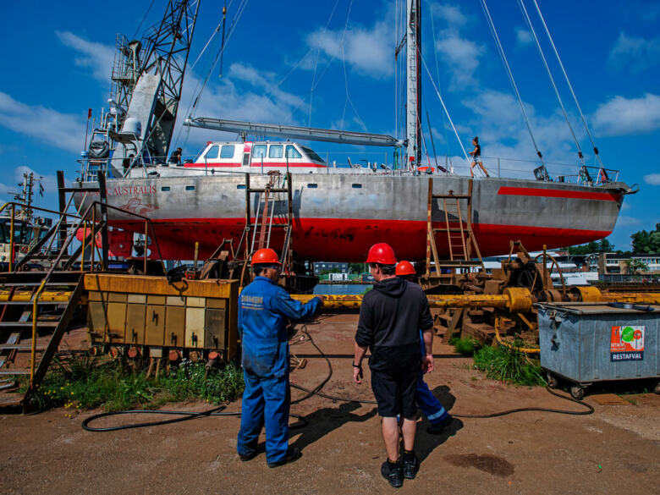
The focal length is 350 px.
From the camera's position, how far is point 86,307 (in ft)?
16.0

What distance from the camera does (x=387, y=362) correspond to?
271 centimetres

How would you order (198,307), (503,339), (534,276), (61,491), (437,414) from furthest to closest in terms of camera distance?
1. (534,276)
2. (503,339)
3. (198,307)
4. (437,414)
5. (61,491)

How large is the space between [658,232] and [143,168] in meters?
96.2

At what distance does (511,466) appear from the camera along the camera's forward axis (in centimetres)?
271

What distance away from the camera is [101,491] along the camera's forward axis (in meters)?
2.46

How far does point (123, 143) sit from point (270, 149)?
20.4 ft

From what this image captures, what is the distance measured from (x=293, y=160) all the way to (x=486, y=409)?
10.4 metres

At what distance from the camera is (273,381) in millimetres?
2979

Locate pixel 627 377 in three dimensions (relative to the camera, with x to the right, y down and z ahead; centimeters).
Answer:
(348, 152, 409)

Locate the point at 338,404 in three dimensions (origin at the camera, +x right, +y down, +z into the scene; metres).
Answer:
(0.10, 1.83, 4.06)

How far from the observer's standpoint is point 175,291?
4.52 m

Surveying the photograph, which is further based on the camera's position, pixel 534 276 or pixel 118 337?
pixel 534 276

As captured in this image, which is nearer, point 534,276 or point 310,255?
point 534,276

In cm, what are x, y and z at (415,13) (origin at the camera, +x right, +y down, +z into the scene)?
(337, -927, 1389)

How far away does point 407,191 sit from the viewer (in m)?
11.4

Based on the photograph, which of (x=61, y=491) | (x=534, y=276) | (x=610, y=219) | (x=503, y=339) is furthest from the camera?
(x=610, y=219)

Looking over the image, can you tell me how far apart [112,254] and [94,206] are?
10130 millimetres

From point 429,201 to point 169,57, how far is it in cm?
1490

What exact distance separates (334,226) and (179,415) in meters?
8.51

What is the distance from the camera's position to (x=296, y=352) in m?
6.37

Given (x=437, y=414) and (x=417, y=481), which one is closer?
(x=417, y=481)

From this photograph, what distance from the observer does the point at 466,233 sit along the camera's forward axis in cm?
1171
